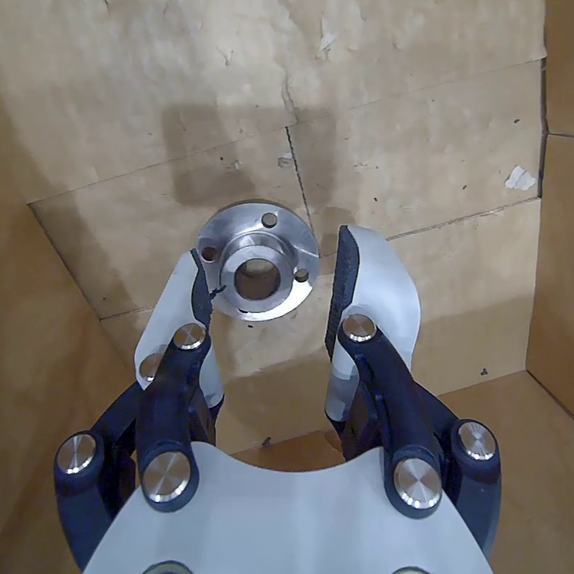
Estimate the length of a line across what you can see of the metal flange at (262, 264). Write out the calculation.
True span ≈ 5.3 cm
Edge pixels: (244, 203), (278, 317)
Apparent span = √((278 - 244)² + (317 - 203)²) = 119 px
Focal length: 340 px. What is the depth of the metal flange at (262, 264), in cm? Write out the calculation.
Distance from the camera = focal length × true span / apparent span = 340 × 5.3 / 119 = 15.1 cm
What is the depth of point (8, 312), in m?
0.116
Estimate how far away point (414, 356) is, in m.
0.193
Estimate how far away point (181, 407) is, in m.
0.071
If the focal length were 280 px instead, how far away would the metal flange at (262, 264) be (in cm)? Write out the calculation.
Distance from the camera = focal length × true span / apparent span = 280 × 5.3 / 119 = 12.5 cm
